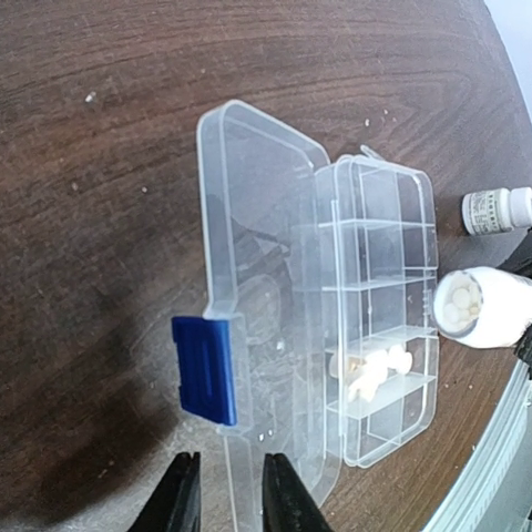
<question>If this photo were rotated a full 360 degrees, would the blue latch at pixel (202,340) end up to the right or left of the round white cap at pixel (522,200)?
[A] left
[B] right</question>
<answer>[A] left</answer>
<question>Ranked by vertical place in the image, with rank 1 nearest the top edge, which of the blue latch at pixel (202,340) or the round white cap at pixel (522,200) has the lower-numbered rank?
[A] the round white cap
[B] the blue latch</question>
<answer>[A] the round white cap</answer>
<question>Which object has less sideways clearance from the picture's right border, the small bottle at pixel (502,210) or the blue latch at pixel (202,340)?
[A] the small bottle
[B] the blue latch</question>
<answer>[A] the small bottle</answer>
<question>If a function returns true when its first argument is nearer the camera, does `check(the round white cap at pixel (522,200), the white bottle at pixel (486,307))` return true?
[A] yes
[B] no</question>
<answer>[B] no</answer>
<question>Would pulling the small bottle at pixel (502,210) to the right bring it closer to the centre of the photo?
[A] no
[B] yes</question>
<answer>[A] no</answer>
<question>If you push the round white cap at pixel (522,200) sideways from its left side, as seen from the camera, does it move away from the gripper or toward the gripper?
[A] away from the gripper
[B] toward the gripper</question>
<answer>[A] away from the gripper</answer>
